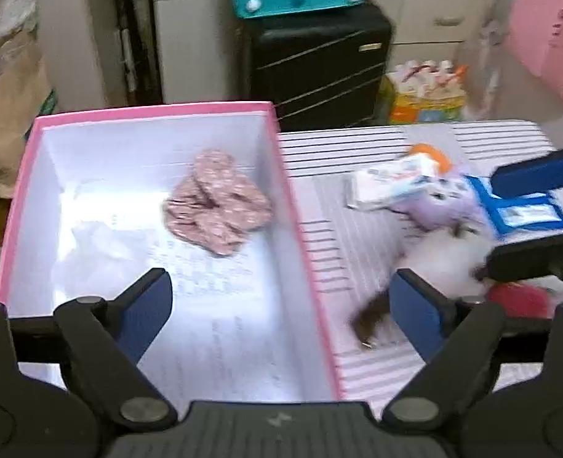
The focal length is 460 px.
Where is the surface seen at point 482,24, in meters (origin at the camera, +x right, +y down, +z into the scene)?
(0.654, -0.636, 1.272)

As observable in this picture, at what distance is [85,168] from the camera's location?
398mm

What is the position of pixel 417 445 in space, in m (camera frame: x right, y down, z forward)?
(0.018, 0.029, 0.055)

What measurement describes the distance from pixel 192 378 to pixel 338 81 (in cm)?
85.2

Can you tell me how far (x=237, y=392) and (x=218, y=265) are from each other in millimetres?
117

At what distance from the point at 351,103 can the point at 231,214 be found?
0.801 metres

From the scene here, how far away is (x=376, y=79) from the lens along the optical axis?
1064 mm

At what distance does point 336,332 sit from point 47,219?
10.41 inches

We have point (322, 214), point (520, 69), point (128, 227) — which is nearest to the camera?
point (128, 227)

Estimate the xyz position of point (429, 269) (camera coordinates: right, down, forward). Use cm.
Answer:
(11.9, 3.5, 36.0)

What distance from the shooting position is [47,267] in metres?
0.349

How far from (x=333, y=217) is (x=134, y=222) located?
0.192 metres

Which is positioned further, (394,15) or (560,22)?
(394,15)

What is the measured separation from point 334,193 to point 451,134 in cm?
19.3

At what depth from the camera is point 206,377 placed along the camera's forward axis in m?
0.343

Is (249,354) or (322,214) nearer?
(249,354)

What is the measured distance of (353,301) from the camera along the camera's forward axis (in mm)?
400

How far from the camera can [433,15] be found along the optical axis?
3.973 ft

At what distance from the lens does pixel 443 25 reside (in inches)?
49.08

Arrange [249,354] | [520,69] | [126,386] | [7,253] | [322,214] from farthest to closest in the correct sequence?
[520,69] → [322,214] → [249,354] → [7,253] → [126,386]

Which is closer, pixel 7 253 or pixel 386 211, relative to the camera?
pixel 7 253

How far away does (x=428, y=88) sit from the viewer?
132.5 cm

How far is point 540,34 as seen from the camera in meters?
0.971
